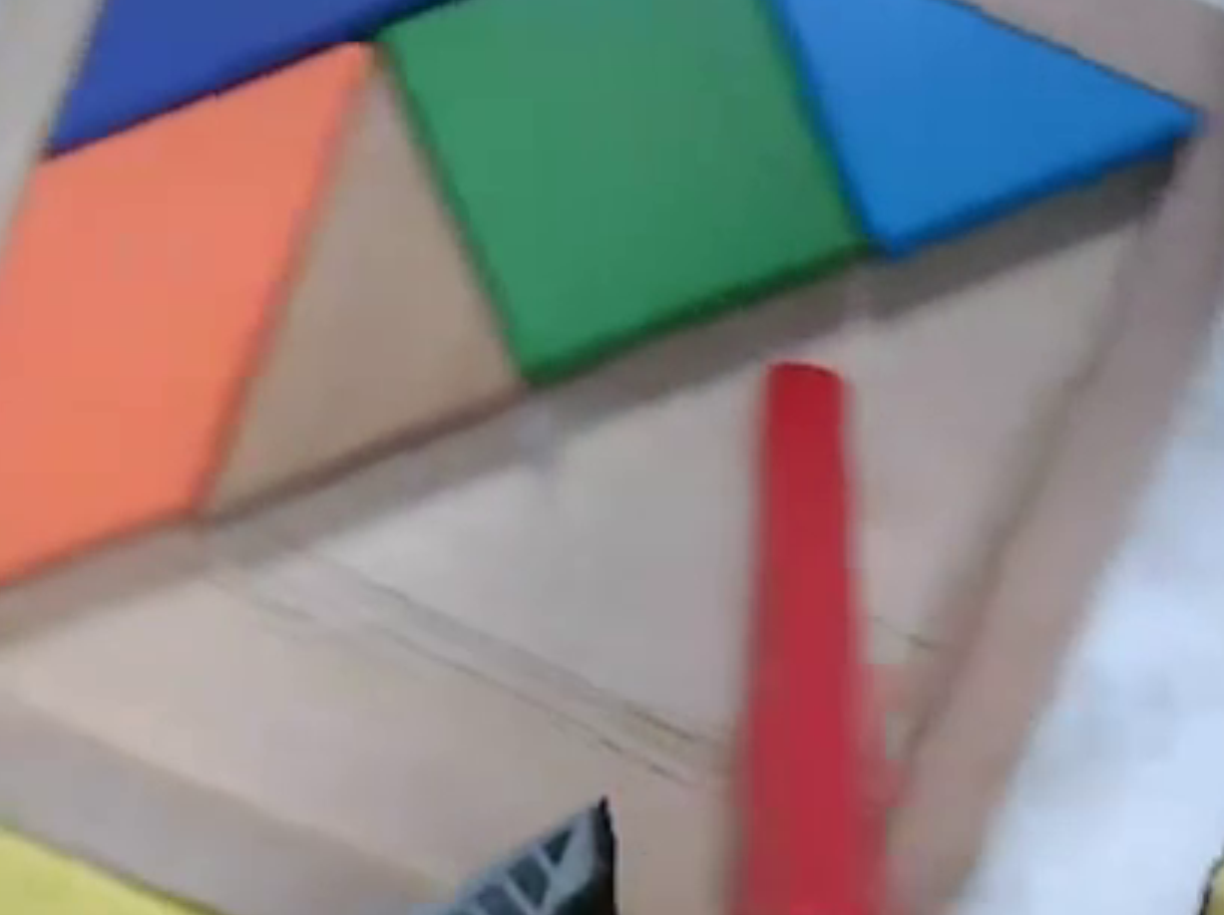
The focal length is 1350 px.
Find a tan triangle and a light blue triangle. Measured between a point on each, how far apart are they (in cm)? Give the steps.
Tan triangle: pixel (354, 333), depth: about 13.5 cm
Light blue triangle: pixel (935, 82), depth: about 13.6 cm
Difference across the image: about 6.3 cm
Depth difference = 13.6 - 13.5 = 0.1 cm
Total distance = sqrt(difference across the image^2 + depth difference^2) = sqrt(6.3^2 + 0.1^2) = 6.3 cm
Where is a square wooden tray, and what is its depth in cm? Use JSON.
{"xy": [1147, 408], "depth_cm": 14.1}
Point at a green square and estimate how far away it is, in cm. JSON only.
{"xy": [620, 136], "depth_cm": 13.4}
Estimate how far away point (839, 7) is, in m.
0.135
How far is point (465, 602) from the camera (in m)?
0.144
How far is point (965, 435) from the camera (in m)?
0.143
